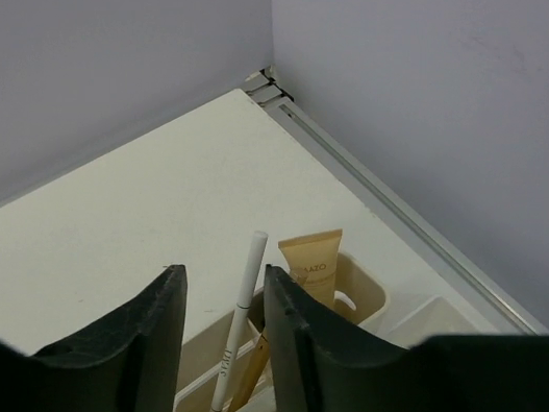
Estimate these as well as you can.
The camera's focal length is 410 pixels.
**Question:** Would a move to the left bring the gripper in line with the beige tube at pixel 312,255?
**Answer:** no

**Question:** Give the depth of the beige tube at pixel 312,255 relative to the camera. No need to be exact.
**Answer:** About 8 inches.

